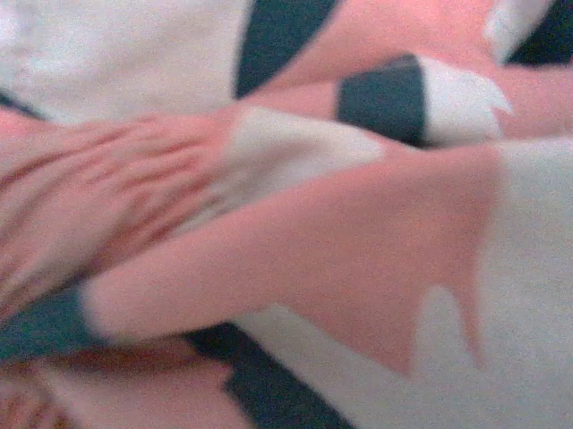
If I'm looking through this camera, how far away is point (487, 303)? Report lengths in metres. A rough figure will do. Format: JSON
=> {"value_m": 0.07}
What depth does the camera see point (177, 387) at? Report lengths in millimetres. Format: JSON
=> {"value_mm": 64}
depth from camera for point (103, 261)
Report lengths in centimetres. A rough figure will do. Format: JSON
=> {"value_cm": 7}
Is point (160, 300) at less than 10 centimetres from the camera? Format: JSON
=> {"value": true}
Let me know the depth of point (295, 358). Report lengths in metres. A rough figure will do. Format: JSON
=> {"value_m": 0.07}
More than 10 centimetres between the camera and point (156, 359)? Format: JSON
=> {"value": false}
